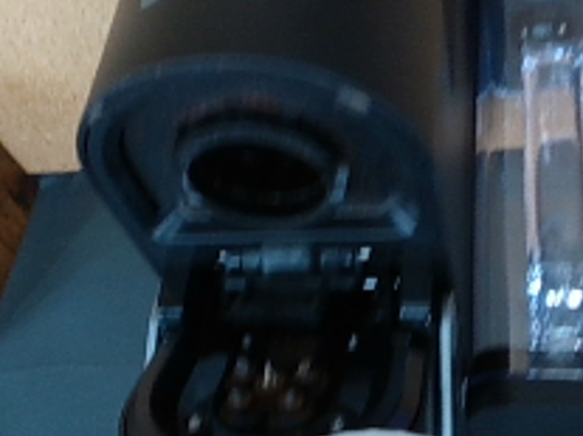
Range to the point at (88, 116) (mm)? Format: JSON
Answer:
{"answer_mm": 267}
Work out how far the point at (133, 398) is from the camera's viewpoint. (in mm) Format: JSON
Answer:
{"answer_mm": 298}
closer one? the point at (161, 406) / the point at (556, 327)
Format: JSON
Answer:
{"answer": "point at (161, 406)"}
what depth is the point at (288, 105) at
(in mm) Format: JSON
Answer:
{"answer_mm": 265}
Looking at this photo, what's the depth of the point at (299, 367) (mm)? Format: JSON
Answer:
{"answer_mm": 295}
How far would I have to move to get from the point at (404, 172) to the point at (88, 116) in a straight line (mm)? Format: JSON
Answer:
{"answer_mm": 101}
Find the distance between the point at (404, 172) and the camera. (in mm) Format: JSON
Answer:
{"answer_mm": 279}
